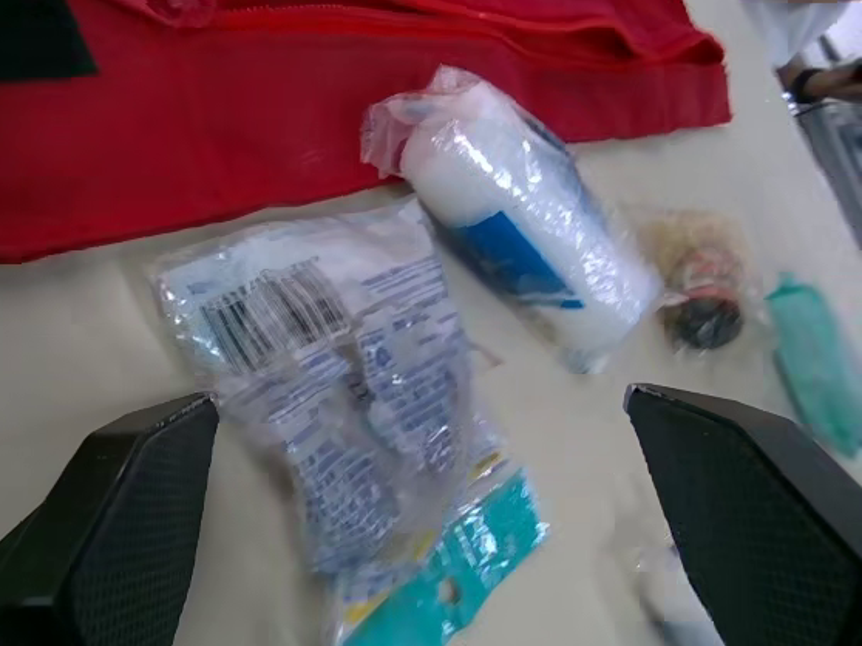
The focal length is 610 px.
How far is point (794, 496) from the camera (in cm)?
6.2
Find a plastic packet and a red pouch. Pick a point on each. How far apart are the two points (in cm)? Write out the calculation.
Plastic packet: at (496, 178), depth ~ 14.5 cm
Red pouch: at (232, 90), depth ~ 11.9 cm
Difference in the image plane ~ 5.8 cm
Depth difference = 14.5 - 11.9 = 2.6 cm
Distance = sqrt(difference in the image plane**2 + depth difference**2) = sqrt(5.8**2 + 2.6**2) = 6.4 cm
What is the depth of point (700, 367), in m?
0.254
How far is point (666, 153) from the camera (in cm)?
30.1
